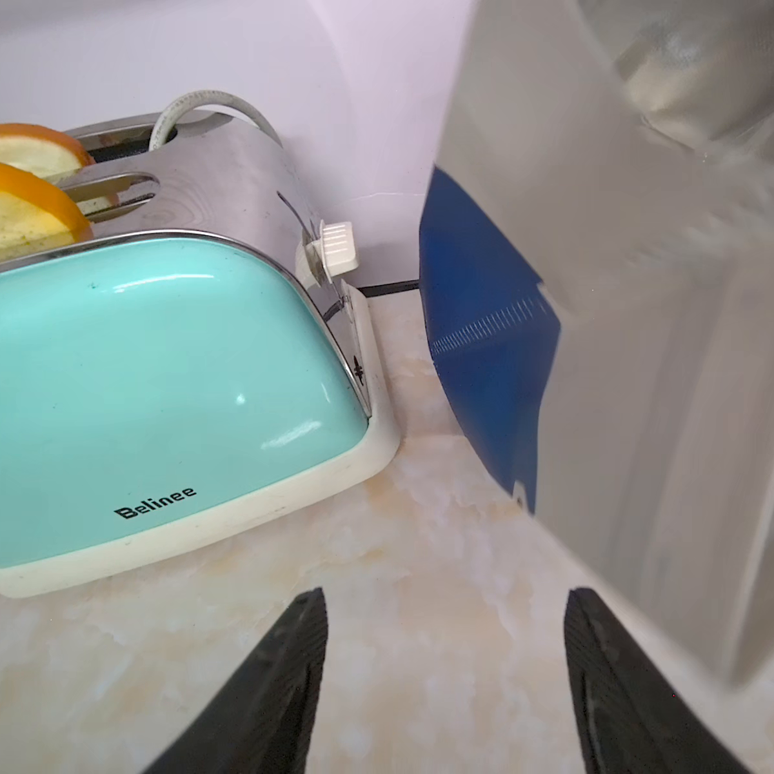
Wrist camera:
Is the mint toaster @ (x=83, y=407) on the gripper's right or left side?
left
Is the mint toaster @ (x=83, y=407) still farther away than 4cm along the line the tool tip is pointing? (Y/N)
Y
